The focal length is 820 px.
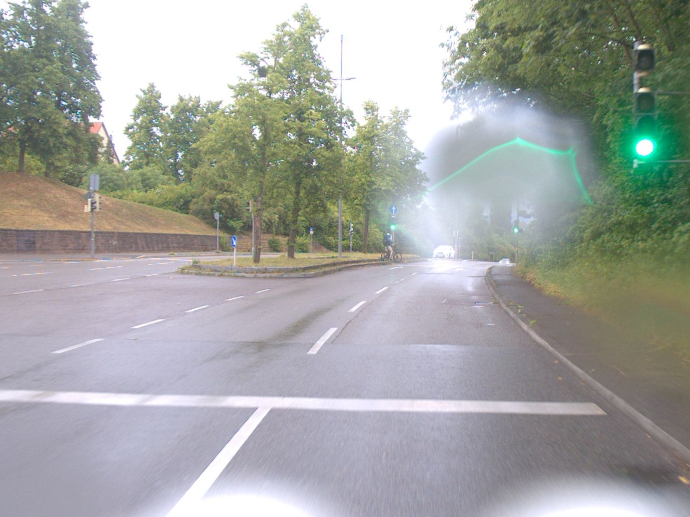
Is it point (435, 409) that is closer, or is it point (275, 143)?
point (435, 409)

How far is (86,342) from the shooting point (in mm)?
11566

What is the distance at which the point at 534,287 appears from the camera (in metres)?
23.6

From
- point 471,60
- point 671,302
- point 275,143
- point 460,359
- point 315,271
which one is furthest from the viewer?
point 275,143

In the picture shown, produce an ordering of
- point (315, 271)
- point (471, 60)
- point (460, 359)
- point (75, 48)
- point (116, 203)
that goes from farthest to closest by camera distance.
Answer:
point (116, 203)
point (75, 48)
point (315, 271)
point (471, 60)
point (460, 359)

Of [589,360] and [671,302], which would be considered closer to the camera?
[589,360]

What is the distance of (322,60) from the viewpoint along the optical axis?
3984 centimetres

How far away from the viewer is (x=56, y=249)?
44931mm

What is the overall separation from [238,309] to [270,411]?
32.9 feet

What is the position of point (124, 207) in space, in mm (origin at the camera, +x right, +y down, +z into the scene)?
(-16271, -3570, 62058)

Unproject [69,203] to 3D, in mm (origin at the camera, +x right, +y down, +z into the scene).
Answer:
(-17428, -3360, 53483)

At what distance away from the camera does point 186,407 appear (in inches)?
295

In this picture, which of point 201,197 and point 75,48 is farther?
point 201,197

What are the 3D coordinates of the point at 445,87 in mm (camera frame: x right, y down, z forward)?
(3255, -5319, 26426)

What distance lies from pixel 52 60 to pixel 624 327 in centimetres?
4892

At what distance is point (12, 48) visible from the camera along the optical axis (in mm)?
54127

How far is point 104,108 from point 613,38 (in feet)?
167

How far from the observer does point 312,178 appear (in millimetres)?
37947

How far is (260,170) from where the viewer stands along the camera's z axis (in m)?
32.6

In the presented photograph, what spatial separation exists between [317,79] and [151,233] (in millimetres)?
21315

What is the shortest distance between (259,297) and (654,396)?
45.8ft

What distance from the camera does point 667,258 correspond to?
1294 centimetres

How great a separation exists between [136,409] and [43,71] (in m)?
50.3
